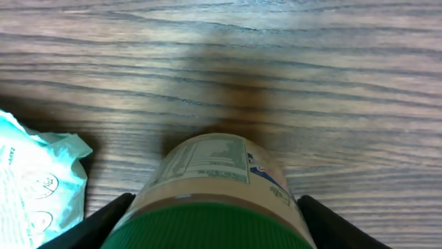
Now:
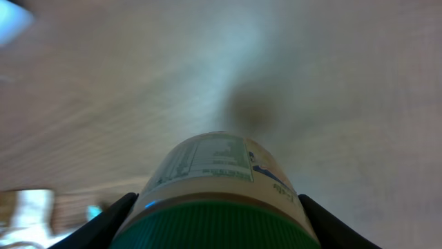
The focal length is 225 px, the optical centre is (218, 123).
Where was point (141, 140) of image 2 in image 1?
out of view
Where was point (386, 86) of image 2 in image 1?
out of view
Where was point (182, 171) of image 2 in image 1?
on the gripper
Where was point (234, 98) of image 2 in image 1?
out of view
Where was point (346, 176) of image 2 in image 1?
out of view
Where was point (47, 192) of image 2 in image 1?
out of view
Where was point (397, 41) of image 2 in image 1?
out of view
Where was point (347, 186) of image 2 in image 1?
out of view
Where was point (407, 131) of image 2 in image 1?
out of view
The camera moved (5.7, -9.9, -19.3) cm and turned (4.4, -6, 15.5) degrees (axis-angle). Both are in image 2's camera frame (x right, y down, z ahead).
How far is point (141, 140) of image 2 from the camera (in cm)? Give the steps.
In image 1: out of view, so can't triangulate
Estimated depth ≈ 29.5 cm
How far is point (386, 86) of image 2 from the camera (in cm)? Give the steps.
In image 1: out of view, so can't triangulate
Estimated depth ≈ 25.3 cm
